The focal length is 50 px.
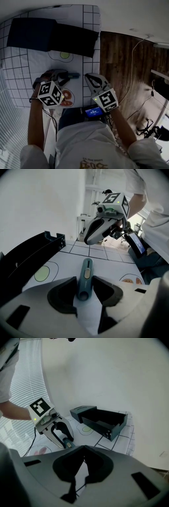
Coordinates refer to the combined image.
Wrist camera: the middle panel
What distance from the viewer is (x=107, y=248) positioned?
215 millimetres

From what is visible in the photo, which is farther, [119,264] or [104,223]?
[119,264]

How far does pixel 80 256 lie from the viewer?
16.0 cm

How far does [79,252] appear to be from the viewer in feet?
0.567

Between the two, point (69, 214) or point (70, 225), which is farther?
point (70, 225)

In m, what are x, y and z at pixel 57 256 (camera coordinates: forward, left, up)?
(0.146, 0.085, -0.010)

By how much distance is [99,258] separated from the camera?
0.163 metres

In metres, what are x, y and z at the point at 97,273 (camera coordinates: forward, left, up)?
(0.121, -0.034, -0.052)

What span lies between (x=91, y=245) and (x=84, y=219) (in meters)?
1.255

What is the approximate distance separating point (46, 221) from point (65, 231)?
0.386 m

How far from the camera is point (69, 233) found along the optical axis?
88.3 centimetres

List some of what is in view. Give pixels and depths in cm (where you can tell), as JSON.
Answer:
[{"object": "open black box", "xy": [31, 256]}, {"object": "teal utility knife", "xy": [85, 276], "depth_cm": 10.0}]

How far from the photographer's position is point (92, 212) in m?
1.666

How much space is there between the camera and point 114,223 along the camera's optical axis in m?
0.107

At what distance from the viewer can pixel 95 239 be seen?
0.418 feet

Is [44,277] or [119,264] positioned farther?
[119,264]

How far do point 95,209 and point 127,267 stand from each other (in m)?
2.348

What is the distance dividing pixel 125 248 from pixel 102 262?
7.012 feet
